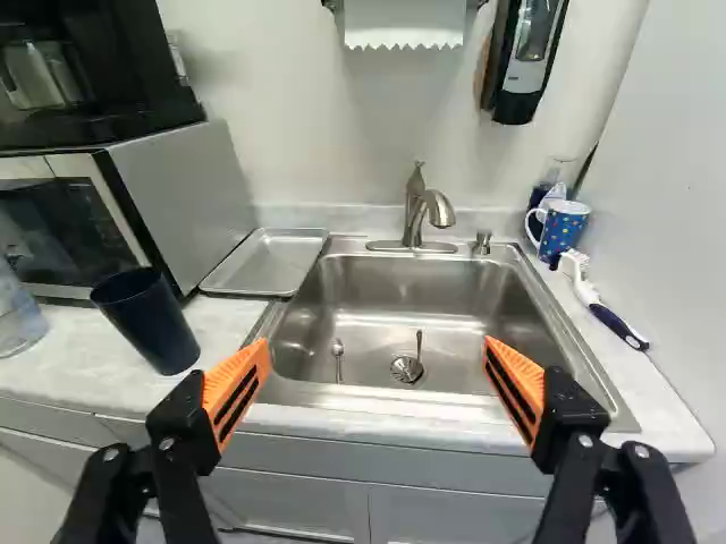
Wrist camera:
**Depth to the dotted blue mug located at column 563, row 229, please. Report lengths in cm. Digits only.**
65.6

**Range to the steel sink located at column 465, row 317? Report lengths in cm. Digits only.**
80.8

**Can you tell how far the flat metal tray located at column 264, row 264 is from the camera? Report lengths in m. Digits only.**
0.726

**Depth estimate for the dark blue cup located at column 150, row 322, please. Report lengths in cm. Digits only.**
38.6

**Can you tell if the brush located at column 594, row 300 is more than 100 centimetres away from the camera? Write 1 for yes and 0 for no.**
0

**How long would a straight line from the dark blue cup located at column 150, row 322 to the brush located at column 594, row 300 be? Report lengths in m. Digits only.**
0.821

